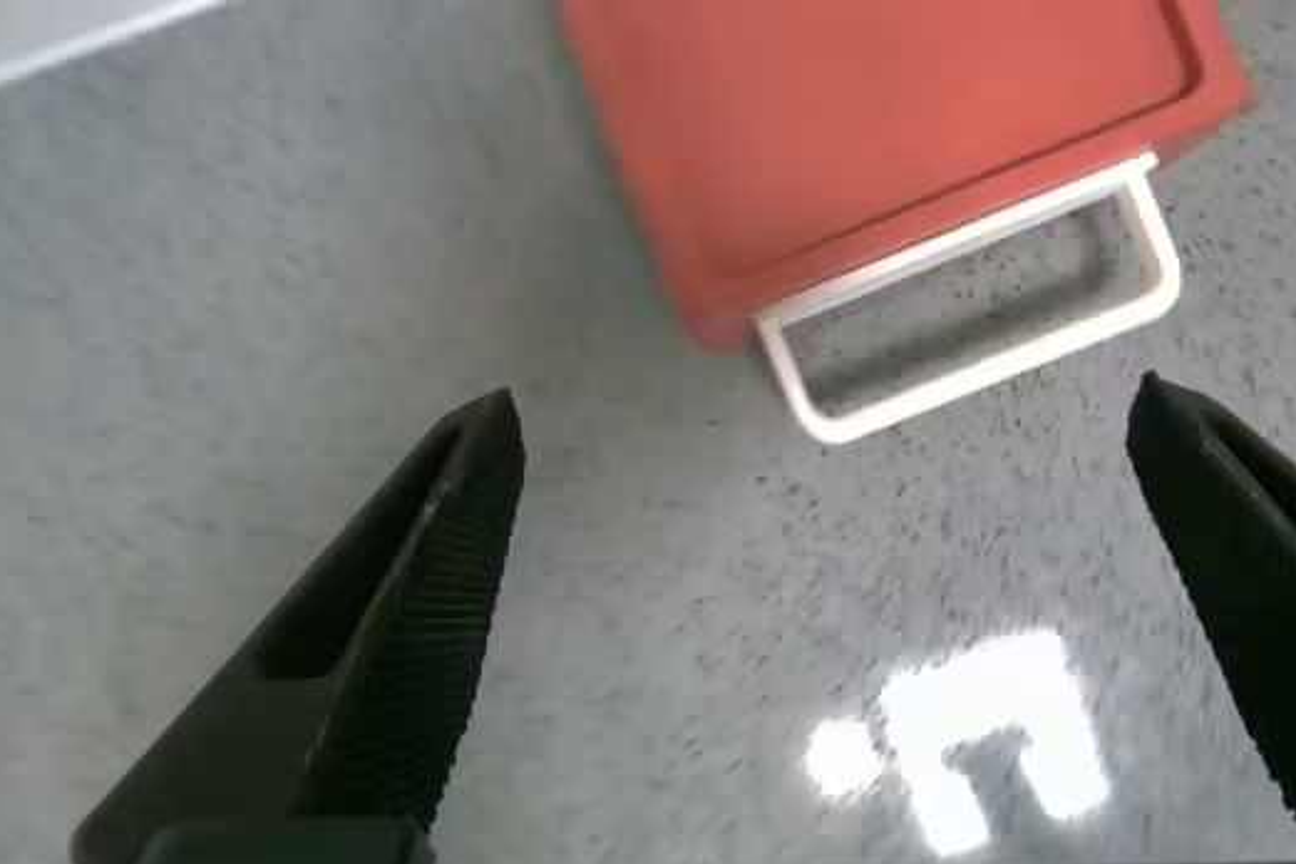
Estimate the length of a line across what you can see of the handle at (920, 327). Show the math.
True size ≈ 14.6 cm
Edge pixels: (781, 383), (1166, 229)
Size in pixels = sqrt((1166 - 781)^2 + (383 - 229)^2) = 415 px
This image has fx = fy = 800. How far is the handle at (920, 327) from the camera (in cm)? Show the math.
Distance = focal length * true size / size in pixels = 800 * 14.6 / 415 = 28.1 cm
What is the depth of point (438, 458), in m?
0.10
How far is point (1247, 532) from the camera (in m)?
0.09
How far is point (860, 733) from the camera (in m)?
0.33
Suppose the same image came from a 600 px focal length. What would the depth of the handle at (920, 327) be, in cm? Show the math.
Distance = focal length * true size / size in pixels = 600 * 14.6 / 415 = 21.1 cm
